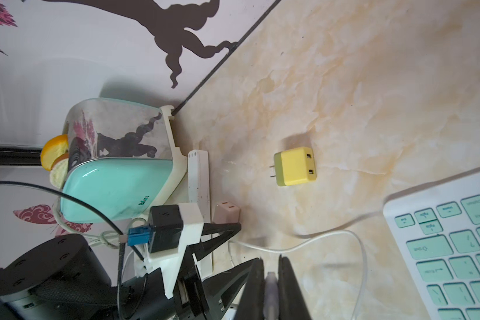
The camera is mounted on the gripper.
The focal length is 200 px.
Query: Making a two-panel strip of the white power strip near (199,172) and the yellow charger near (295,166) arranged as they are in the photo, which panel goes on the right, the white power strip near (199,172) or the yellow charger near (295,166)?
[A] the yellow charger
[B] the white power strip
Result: [A] the yellow charger
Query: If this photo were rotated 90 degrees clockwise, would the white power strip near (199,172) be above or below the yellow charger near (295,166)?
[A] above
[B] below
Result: [A] above
